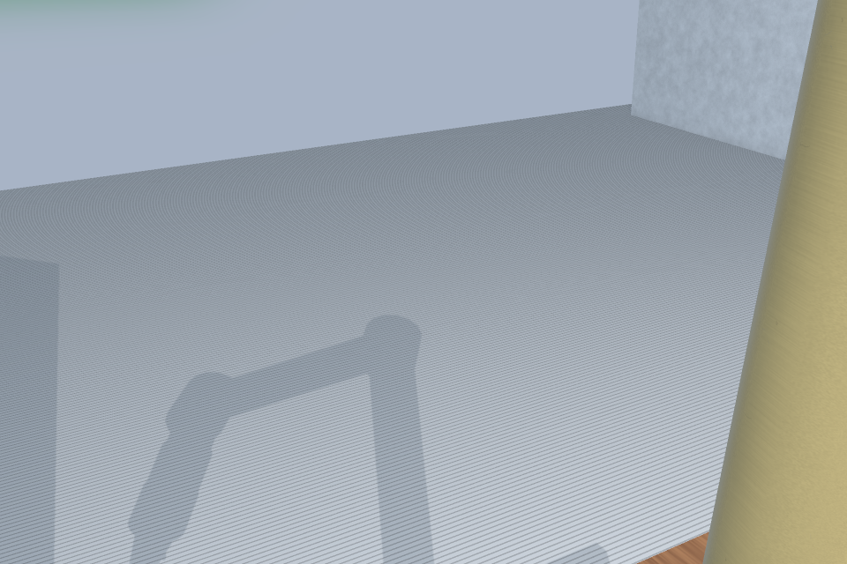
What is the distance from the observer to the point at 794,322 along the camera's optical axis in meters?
0.20

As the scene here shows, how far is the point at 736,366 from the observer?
2.35m

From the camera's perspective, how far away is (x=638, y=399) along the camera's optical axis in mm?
2196

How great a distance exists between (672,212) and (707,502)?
6.368 feet

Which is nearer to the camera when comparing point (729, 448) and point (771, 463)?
point (771, 463)

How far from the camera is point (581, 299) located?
2.77 metres

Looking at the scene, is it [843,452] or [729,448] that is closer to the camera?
[843,452]

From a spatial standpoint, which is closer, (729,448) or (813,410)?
(813,410)

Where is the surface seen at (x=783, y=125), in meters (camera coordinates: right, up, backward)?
(1.706, 0.741, -4.270)

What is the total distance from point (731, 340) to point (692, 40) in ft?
8.93

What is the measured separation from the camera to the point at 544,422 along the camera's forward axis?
2.10m

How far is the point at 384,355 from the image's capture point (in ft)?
7.99

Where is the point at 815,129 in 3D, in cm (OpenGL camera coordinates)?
(8.1, 3.2, -18.6)

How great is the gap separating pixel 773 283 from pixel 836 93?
4.4 cm

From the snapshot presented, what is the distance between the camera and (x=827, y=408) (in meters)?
0.19

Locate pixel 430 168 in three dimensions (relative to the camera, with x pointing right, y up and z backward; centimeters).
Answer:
(3.5, 53.2, -423.5)

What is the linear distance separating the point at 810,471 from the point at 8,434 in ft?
7.14

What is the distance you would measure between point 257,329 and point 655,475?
4.029ft

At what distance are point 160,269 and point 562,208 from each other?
1.58 m

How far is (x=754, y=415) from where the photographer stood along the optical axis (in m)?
0.21

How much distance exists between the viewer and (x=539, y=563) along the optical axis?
1.65 meters
